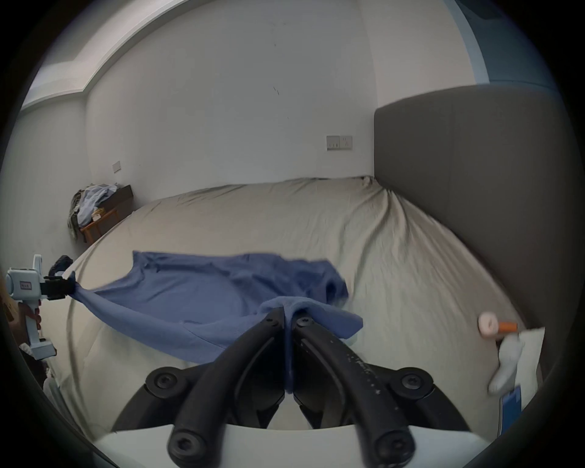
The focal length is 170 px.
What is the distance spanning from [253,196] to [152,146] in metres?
1.15

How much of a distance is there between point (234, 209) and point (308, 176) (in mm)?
631

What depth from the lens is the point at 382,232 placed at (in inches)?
19.11

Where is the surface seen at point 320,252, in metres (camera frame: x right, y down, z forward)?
(0.070, 0.046, 0.436)

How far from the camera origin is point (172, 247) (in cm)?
51.9

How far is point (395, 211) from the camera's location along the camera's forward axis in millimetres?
603

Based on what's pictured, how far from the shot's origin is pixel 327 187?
0.95 metres

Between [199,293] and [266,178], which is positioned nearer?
[199,293]

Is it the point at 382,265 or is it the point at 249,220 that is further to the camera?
the point at 249,220

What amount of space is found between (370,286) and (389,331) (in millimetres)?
106

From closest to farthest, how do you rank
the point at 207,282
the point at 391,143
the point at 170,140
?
the point at 207,282 → the point at 391,143 → the point at 170,140

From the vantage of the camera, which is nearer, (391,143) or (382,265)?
(382,265)

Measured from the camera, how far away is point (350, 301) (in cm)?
29.6

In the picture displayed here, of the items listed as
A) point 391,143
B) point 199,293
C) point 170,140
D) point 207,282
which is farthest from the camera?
point 170,140

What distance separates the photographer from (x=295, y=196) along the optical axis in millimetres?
851

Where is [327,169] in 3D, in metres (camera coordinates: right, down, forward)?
(0.245, -0.458, 1.141)

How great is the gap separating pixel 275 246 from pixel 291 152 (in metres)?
0.86

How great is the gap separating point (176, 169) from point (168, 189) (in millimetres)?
222

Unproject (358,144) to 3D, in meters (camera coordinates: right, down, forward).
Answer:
(0.453, -0.620, 1.035)

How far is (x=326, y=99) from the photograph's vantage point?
0.90 meters

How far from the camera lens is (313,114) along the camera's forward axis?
95.6 centimetres

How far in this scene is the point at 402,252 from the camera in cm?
39.5

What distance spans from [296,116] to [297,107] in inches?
2.67
